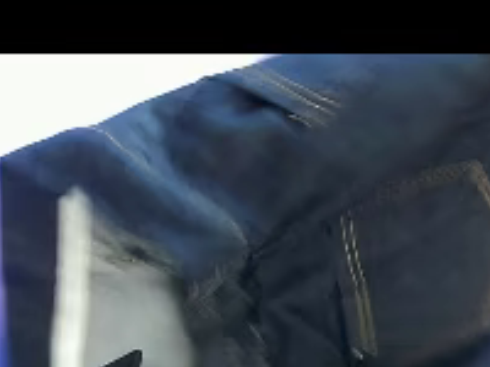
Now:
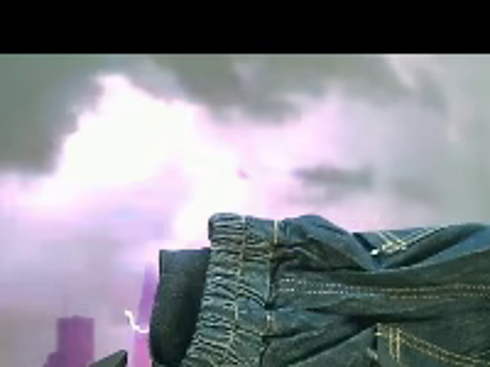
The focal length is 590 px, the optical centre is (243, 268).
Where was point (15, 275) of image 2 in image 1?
out of view
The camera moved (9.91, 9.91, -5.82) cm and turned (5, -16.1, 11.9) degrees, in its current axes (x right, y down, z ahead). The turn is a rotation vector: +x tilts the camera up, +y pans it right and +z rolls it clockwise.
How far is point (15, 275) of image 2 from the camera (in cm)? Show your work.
In image 1: out of view, so can't triangulate
Depth by eye ≈ 36.3 cm
